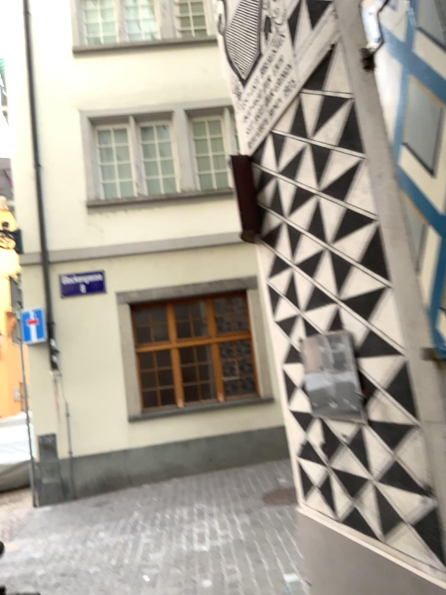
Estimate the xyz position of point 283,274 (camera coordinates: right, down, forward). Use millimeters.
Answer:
(341, -123, 2879)

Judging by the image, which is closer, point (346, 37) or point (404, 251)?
point (404, 251)

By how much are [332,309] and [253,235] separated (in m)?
0.92

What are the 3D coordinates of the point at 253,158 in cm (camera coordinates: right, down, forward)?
(18, -85, 311)

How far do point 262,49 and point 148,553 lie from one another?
4.30 meters

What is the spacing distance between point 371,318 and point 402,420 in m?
0.42

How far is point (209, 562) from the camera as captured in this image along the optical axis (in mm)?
4250

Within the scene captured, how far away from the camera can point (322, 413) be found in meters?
2.56

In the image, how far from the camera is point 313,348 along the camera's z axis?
2.59 m

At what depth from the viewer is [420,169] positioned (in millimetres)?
1692

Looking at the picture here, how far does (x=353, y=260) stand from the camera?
7.11 feet

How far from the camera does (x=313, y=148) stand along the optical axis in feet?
7.89

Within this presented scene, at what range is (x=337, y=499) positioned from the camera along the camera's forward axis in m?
2.49

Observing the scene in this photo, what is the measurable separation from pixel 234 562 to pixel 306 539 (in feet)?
5.32

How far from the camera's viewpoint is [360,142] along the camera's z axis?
2.04 m

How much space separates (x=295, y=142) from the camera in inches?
102

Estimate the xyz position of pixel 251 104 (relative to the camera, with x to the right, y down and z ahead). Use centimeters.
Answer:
(16, -116, 306)

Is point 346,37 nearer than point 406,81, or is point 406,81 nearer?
point 406,81

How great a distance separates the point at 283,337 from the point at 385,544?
123cm

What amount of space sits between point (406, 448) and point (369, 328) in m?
0.49
